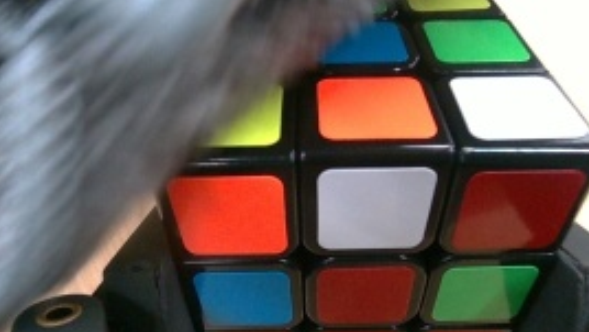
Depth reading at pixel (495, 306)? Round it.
approx. 8 cm
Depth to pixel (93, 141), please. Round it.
approx. 7 cm
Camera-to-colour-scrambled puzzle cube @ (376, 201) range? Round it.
approx. 7 cm
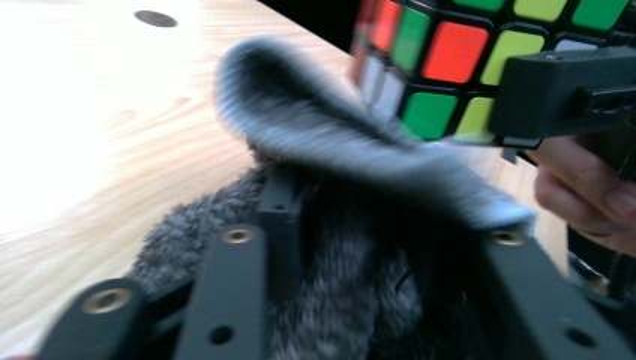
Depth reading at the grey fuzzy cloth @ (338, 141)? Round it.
approx. 9 cm
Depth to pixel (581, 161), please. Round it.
approx. 16 cm
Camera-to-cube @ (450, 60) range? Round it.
approx. 10 cm
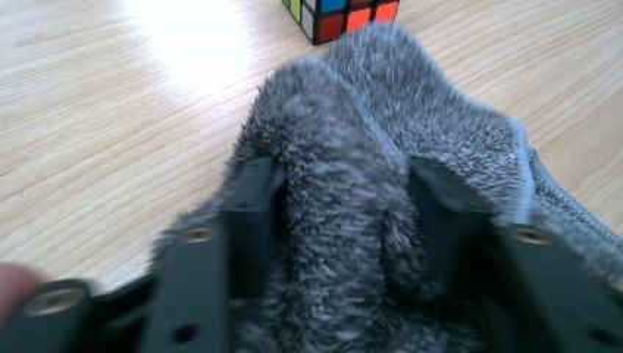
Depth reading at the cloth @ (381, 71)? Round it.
approx. 13 cm
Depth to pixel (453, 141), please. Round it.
approx. 13 cm
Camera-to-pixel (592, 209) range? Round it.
approx. 14 cm
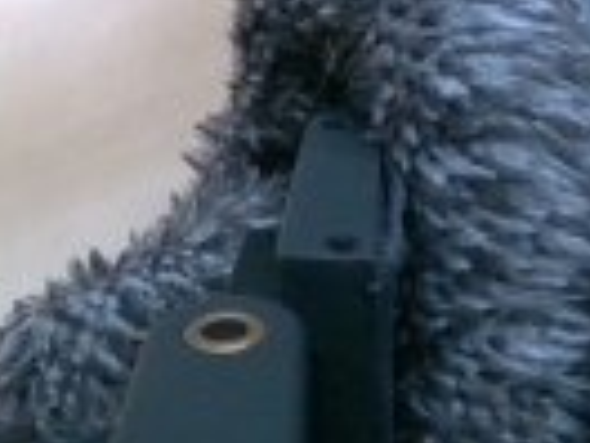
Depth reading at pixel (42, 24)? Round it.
approx. 18 cm
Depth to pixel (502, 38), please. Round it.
approx. 9 cm
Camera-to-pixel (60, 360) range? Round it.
approx. 10 cm
